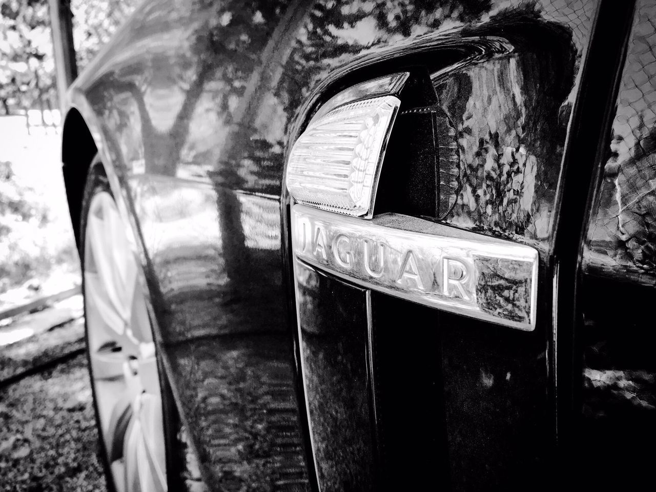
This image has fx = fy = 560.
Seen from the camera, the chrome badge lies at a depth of 302 mm.
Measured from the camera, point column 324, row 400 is 395 mm away.
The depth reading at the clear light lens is 325 mm.
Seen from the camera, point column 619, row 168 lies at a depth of 272 mm.
